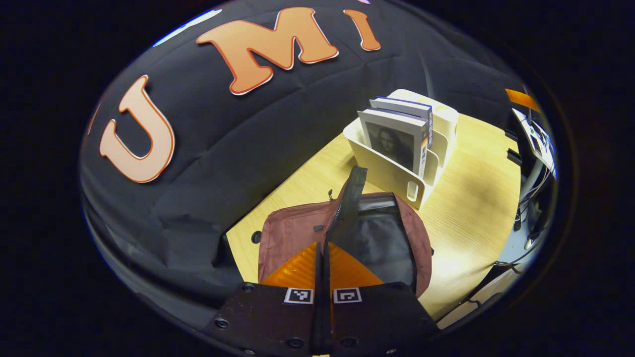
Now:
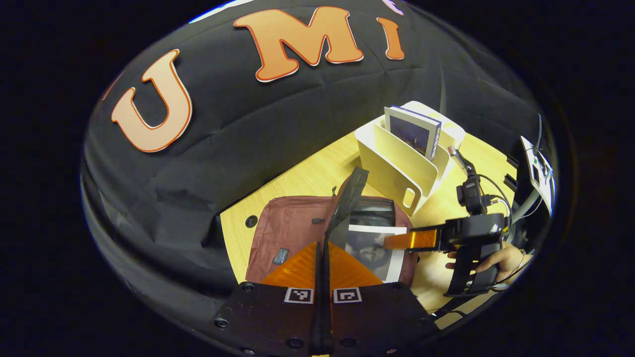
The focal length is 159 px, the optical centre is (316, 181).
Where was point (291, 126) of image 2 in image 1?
[278, 135]
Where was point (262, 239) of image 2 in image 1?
[267, 254]
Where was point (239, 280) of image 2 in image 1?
hidden
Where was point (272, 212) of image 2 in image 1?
[273, 226]
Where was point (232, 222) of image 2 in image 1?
[239, 240]
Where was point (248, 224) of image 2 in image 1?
[254, 240]
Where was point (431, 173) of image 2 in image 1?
[431, 161]
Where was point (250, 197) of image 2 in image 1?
[252, 213]
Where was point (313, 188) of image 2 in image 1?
[313, 195]
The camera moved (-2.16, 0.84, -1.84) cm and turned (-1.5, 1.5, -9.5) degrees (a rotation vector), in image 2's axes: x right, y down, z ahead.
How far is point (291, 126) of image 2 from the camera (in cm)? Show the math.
In image 1: (278, 135)
Lens distortion: too large to triangulate
Depth by eye ≈ 49.6 cm
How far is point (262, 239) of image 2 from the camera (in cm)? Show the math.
In image 1: (267, 254)
Lens distortion: too large to triangulate
Depth by eye ≈ 36.3 cm
